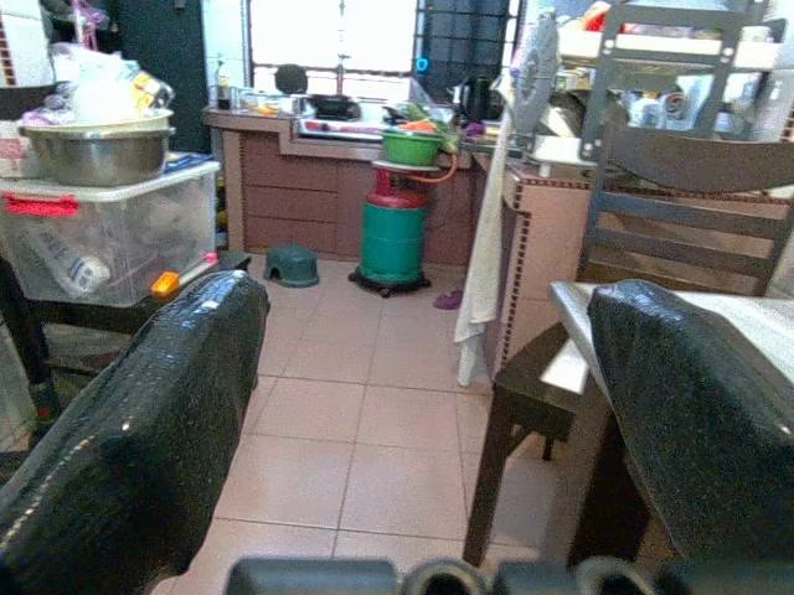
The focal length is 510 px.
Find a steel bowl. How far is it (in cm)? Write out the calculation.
Pixel: (94, 158)
Endpoints: (96, 185), (97, 131)
Apparent span = √((97 − 96)² + (185 − 131)²) = 54 px
Real span ≈ 10.1 cm
Distance from the camera = focal length × real span ÷ apparent span = 510 × 10.1 ÷ 54 = 95.4 cm
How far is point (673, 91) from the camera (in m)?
1.067
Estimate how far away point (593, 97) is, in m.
1.046
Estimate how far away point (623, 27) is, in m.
0.994
